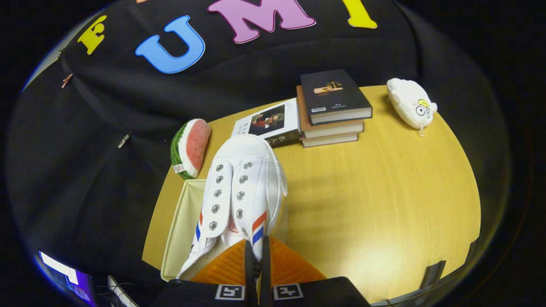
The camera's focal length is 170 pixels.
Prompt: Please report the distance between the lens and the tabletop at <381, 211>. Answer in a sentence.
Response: The camera sees the tabletop at <381, 211> at a depth of 12.2in.

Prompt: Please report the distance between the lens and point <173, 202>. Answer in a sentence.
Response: The camera sees point <173, 202> at a depth of 23.6in.

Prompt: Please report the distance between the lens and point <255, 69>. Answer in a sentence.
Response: The camera sees point <255, 69> at a depth of 26.3in.

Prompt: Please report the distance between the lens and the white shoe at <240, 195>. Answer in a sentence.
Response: The camera sees the white shoe at <240, 195> at a depth of 5.6in.

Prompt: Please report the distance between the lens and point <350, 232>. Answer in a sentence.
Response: The camera sees point <350, 232> at a depth of 12.1in.

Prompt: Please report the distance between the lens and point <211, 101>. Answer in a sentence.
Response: The camera sees point <211, 101> at a depth of 30.6in.

